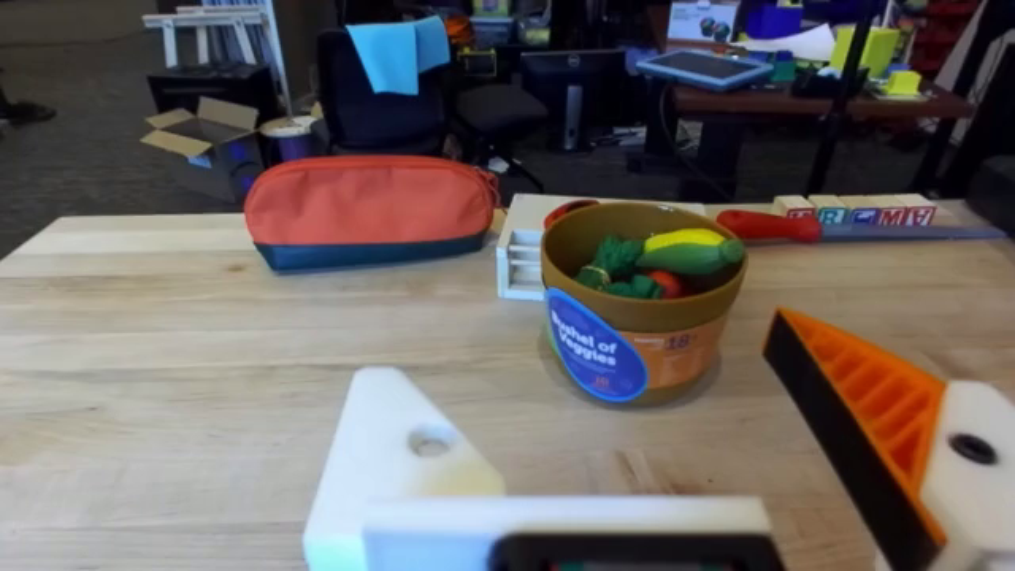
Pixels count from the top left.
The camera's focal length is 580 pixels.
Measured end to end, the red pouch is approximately 242 mm.
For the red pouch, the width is 104 mm.
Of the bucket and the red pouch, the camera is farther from the red pouch.
